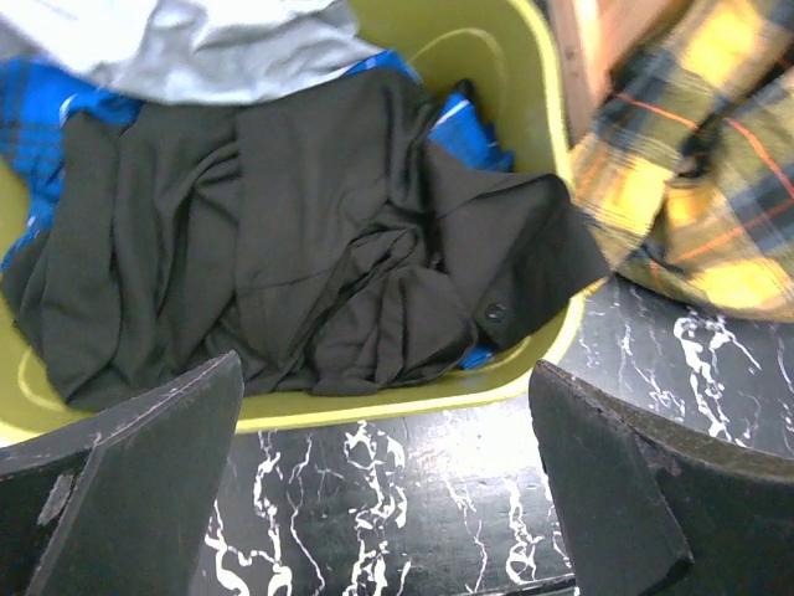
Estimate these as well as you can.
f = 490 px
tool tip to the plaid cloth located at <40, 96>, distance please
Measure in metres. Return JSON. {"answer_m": 0.313}
